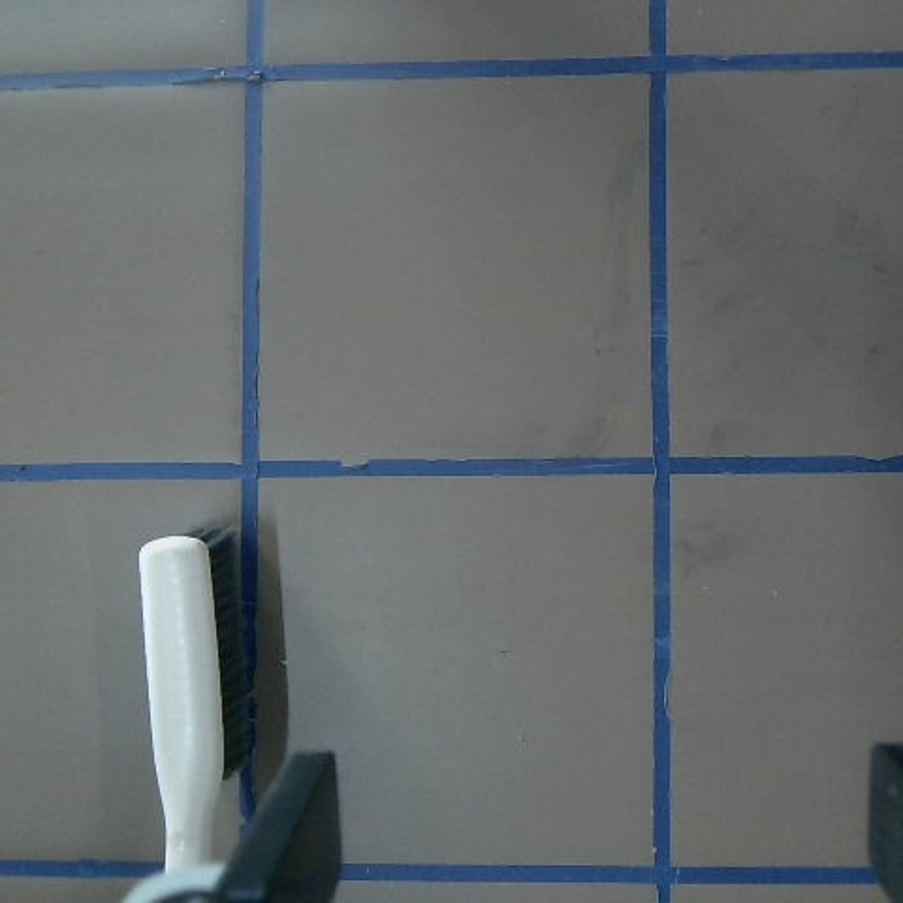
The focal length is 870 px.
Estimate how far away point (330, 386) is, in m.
0.516
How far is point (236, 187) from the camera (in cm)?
51.9
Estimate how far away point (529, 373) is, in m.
0.513
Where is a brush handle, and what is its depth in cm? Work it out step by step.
Location: (174, 563)
Endpoints: (173, 536), (196, 865)
Apparent size = sqrt((196 - 173)**2 + (865 - 536)**2) = 330 px
True size ~ 17.3 cm
Distance = focal length * true size / apparent size = 870 * 17.3 / 330 = 45.6 cm
